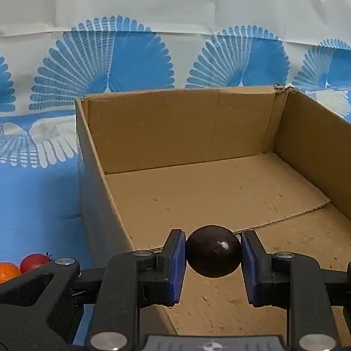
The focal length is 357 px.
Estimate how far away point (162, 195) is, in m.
0.39
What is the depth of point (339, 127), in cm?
41.2
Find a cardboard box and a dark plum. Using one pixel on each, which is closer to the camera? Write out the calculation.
Cardboard box: pixel (325, 139), depth: about 43.3 cm
Dark plum: pixel (213, 250), depth: about 13.5 cm
Comparison: 13.5 < 43.3
Answer: dark plum
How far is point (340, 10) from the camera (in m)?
0.87
